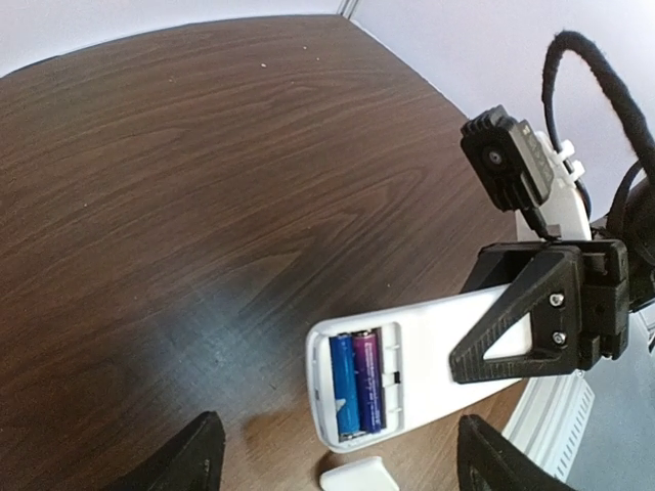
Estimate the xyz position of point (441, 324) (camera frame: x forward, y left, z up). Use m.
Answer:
(0.136, -0.044, -0.029)

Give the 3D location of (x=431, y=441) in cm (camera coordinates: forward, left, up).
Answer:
(26.3, -8.3, -16.2)

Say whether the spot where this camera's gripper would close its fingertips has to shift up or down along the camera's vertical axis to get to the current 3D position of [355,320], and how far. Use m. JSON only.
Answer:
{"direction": "up", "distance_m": 0.029}

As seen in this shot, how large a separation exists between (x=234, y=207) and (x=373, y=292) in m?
0.151

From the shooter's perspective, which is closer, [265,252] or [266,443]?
[266,443]

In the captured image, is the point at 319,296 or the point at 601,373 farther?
the point at 601,373

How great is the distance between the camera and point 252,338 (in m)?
0.255

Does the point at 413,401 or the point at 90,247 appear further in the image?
the point at 90,247

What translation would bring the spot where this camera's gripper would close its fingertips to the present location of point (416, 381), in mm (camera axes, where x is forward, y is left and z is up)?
(37, -31, 2)

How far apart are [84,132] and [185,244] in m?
0.185

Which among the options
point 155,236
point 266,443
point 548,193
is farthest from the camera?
point 155,236

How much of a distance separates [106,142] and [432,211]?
14.87 inches

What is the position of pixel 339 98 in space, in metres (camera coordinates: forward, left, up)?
(0.459, -0.004, 0.225)

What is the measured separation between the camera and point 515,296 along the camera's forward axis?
0.144 metres

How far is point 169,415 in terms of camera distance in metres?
0.203

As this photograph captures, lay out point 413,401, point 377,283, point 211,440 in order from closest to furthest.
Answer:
point 211,440 < point 413,401 < point 377,283

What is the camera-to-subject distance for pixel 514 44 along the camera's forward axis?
19.74 inches

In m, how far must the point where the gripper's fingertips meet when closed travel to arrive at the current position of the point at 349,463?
0.174

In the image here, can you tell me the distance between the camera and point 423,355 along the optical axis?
0.434 feet

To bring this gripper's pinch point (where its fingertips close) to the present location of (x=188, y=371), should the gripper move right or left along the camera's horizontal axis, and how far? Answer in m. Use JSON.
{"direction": "left", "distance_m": 0.108}

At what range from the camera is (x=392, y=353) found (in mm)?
128

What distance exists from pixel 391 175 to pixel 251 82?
225mm

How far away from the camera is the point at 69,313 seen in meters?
0.205

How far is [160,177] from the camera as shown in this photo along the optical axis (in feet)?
0.957

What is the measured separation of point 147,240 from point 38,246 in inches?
4.04

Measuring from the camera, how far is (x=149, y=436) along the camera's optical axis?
0.625 ft

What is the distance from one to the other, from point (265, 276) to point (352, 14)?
2.349 feet
